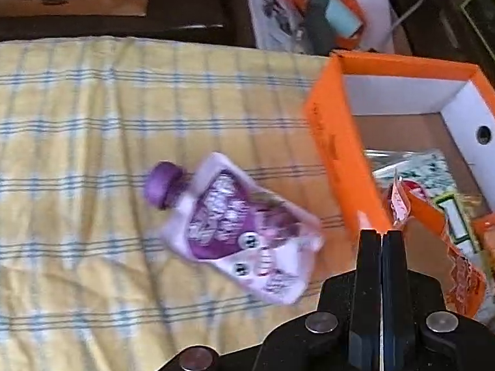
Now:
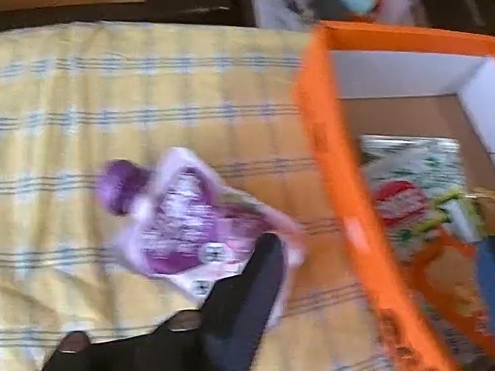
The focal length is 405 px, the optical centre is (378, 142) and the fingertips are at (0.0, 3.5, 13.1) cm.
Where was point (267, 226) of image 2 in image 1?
[293, 219]
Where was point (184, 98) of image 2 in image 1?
[210, 110]
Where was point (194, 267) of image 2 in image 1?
[235, 253]
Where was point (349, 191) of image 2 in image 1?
[367, 193]
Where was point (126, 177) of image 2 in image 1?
[171, 177]
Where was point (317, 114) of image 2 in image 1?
[328, 128]
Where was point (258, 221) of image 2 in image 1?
[285, 214]
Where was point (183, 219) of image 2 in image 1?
[222, 213]
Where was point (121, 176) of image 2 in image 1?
[167, 176]
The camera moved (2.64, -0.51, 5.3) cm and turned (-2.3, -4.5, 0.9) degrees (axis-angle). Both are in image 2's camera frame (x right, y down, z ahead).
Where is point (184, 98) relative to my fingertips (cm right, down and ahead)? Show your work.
In image 1: (210, 110)
Lens distortion: too large to triangulate
Depth by eye ≈ 26.3 cm
Right of the camera ≈ -13.8 cm
Down from the camera ≈ -3.1 cm
Offset = (right, down, depth) − fingertips = (-13.8, -3.1, 26.3) − (0.0, 3.5, 13.1) = (-13.8, -6.6, 13.2) cm
Between the fingers? no
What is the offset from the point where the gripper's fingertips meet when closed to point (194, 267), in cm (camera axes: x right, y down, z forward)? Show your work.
In image 1: (235, 253)
Lens distortion: too large to triangulate
Depth by eye ≈ 18.7 cm
Right of the camera ≈ -9.5 cm
Down from the camera ≈ 6.5 cm
Offset = (right, down, depth) − fingertips = (-9.5, 6.5, 18.7) − (0.0, 3.5, 13.1) = (-9.5, 3.0, 5.6) cm
Between the fingers? no
